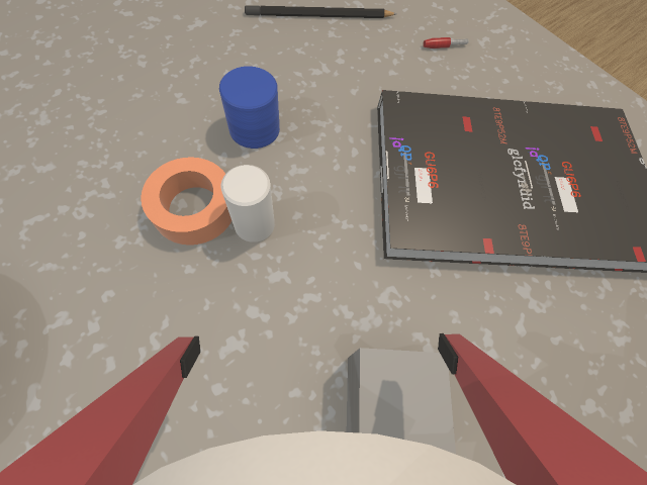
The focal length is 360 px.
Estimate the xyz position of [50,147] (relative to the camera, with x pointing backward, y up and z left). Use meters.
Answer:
(-0.248, 0.066, 0.188)

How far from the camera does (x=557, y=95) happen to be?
304 millimetres

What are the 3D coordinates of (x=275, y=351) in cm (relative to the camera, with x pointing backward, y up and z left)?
(-20.4, -6.2, 2.7)

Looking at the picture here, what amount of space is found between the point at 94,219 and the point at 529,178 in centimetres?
28.7

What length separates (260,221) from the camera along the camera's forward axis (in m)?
0.207

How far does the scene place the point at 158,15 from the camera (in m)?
0.308

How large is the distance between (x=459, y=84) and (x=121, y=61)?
0.898 feet

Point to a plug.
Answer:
[443,42]

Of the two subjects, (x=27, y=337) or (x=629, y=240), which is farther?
(x=629, y=240)

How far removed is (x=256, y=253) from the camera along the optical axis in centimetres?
22.7

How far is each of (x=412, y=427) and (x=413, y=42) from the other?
30.6cm

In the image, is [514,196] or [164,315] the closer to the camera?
[164,315]

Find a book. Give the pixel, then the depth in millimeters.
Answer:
(511,183), 241 millimeters

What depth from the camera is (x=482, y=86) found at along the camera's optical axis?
0.302 metres

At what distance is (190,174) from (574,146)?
0.268 m

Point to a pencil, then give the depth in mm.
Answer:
(316, 11), 317 mm

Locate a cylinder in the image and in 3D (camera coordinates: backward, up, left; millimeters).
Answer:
(249, 202), at (-186, 21, 38)

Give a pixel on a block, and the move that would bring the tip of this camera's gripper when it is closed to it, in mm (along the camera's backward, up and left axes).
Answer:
(400, 396), offset (-27, -32, -36)

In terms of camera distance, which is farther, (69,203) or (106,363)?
(69,203)

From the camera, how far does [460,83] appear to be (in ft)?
0.990

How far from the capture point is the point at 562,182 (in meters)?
0.245

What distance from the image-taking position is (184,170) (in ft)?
0.741
